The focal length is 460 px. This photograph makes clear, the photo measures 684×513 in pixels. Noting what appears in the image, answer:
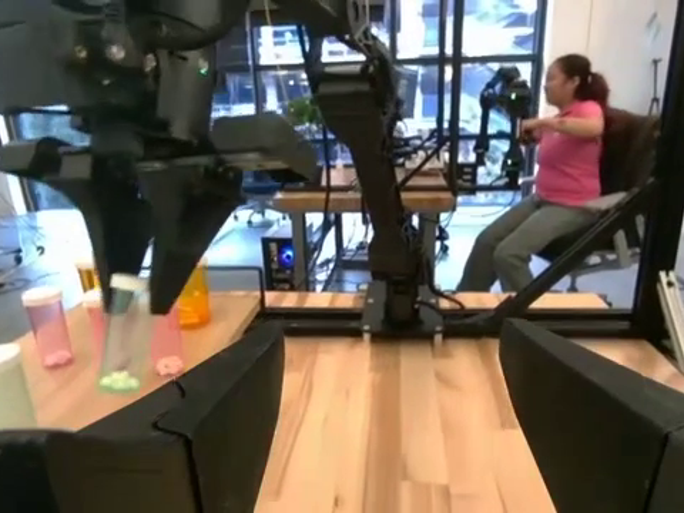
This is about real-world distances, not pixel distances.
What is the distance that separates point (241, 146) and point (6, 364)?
0.186 m

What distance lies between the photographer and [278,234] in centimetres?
272.9

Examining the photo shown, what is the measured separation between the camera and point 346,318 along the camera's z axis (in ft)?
2.493

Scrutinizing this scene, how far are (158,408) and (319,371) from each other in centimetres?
57.9

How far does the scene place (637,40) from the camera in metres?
3.410

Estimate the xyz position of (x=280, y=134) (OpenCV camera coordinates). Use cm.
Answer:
(-2.9, -5.6, 21.5)

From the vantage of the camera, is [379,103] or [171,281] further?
[379,103]

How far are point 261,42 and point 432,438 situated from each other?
13.912ft

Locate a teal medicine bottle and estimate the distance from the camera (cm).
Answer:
[121,337], 25.4 cm

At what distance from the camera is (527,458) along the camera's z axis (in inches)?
17.90

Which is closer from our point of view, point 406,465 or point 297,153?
point 297,153

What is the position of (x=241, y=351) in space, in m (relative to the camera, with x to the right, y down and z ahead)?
(-0.019, 0.018, 0.087)

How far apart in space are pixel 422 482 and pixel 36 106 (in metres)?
0.416

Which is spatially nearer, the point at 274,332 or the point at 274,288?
the point at 274,332

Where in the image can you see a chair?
(627, 154)

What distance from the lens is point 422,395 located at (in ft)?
1.850

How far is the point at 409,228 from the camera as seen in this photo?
663 millimetres

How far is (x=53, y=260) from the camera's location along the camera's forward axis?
3798 mm

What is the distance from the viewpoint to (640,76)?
3.472m
